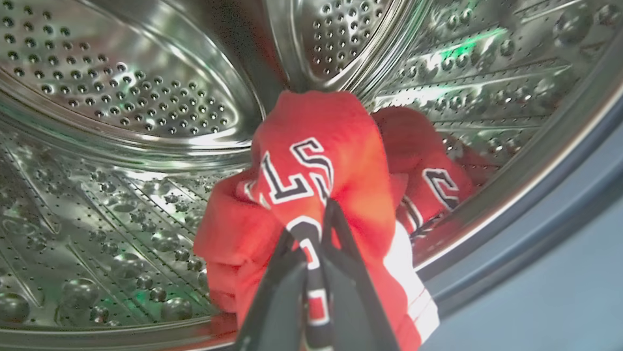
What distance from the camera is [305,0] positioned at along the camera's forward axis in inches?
14.50

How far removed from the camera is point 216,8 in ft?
1.152

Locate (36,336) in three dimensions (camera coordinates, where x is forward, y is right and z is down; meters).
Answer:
(0.134, -0.119, 0.069)

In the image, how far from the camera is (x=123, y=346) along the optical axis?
6.20 inches

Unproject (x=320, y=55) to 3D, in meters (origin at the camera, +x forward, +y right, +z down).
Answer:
(0.411, 0.011, -0.151)

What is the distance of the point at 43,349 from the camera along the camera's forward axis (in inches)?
5.21

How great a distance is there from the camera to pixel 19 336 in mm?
129

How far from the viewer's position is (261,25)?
1.213ft

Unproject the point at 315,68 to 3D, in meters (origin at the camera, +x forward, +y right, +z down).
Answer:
(0.421, 0.005, -0.138)

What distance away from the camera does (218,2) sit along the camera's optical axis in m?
0.347

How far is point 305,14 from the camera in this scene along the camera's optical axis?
37.7cm

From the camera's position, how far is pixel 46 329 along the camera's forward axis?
141 millimetres
